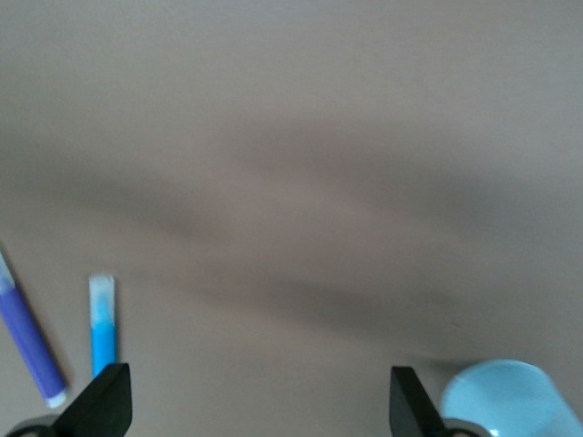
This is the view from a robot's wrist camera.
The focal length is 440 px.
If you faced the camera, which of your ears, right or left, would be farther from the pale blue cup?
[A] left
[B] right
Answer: [B]
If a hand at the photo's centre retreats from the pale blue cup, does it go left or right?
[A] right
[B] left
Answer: [B]
